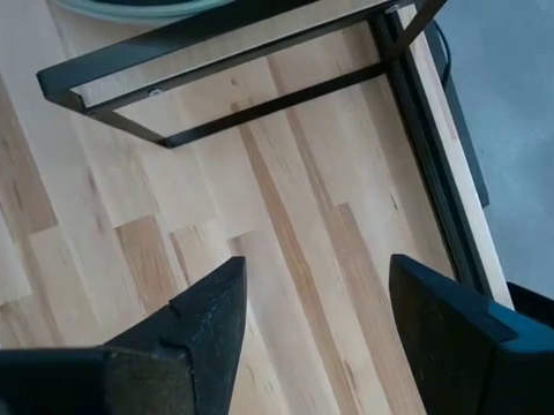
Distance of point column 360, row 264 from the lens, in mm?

Point column 360, row 264 sits 338mm from the camera.

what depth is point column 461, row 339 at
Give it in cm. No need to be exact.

In camera coordinates, point column 461, row 339 has a depth of 7cm.

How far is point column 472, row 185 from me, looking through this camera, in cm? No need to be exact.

In this image, the depth of point column 472, row 185 is roughly 33cm.

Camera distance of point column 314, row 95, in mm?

Relative to the camera, point column 314, row 95 sits at a depth of 331mm.

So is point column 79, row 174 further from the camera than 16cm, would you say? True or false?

true

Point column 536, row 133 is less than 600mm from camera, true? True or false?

false

